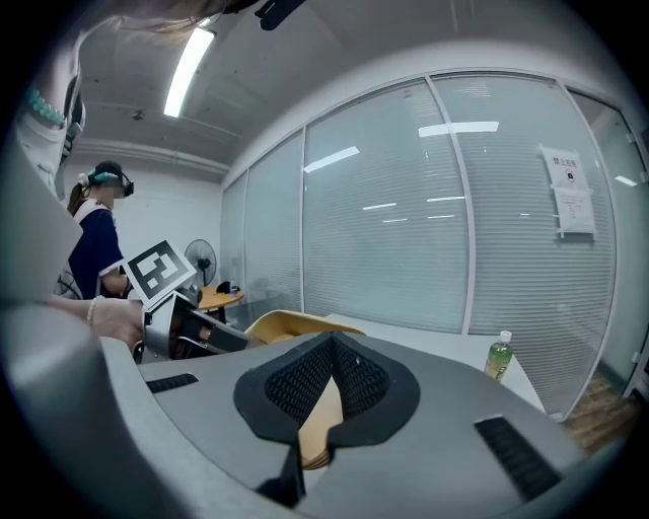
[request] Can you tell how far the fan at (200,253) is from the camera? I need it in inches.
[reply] 79.1 in from the camera.
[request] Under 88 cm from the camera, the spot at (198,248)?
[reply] no
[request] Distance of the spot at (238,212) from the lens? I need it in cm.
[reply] Close to 187.4 cm.
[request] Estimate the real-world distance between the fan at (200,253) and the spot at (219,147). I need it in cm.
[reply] It's about 209.7 cm.
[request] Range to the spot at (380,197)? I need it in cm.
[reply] Somewhere near 83.2 cm.
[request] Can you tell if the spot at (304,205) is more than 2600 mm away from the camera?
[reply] no
